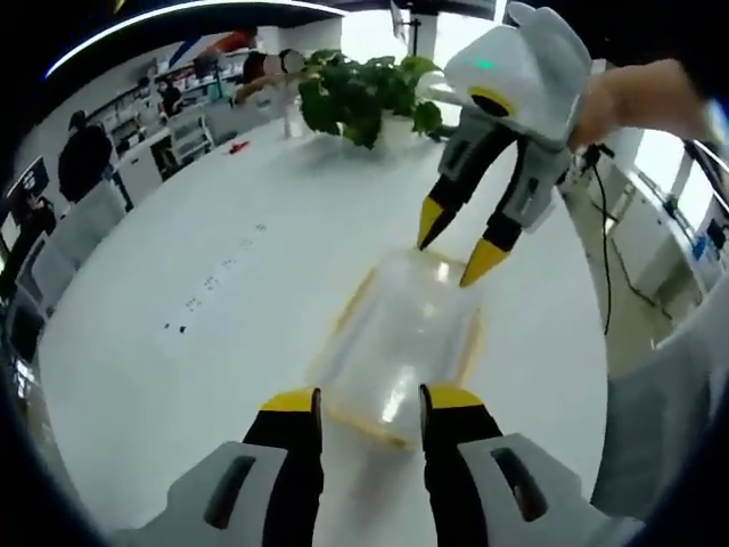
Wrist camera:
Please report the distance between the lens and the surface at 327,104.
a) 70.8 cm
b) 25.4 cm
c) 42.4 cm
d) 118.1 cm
c
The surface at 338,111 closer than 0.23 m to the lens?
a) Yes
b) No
b
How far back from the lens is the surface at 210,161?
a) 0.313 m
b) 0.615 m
b
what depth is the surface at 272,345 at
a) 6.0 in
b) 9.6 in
b
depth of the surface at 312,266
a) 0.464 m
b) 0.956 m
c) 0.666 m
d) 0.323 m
d
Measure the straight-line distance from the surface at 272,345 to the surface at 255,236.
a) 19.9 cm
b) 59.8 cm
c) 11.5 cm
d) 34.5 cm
a
